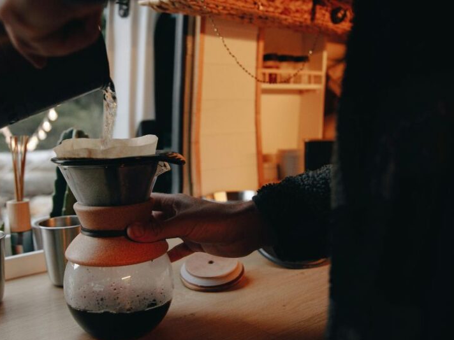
what length is the paper coffee filter
Roughly is fine. Spell it out.

One hundred twelve millimetres

